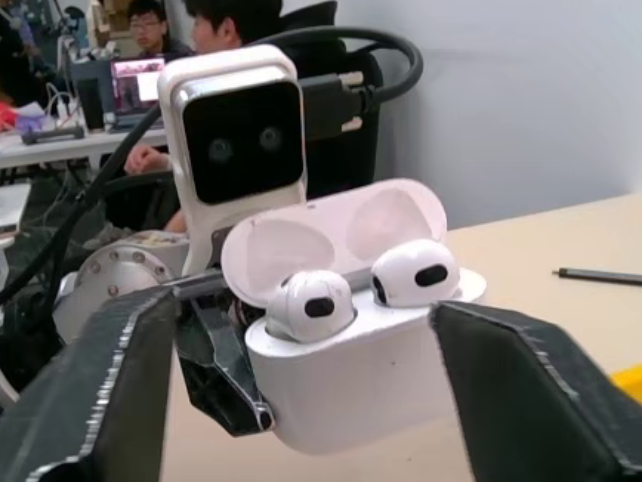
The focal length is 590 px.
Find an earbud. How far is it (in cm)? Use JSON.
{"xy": [417, 274], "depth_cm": 14.6}
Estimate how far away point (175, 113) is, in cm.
19.0
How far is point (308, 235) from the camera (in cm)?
16.5
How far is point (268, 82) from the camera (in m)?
0.19
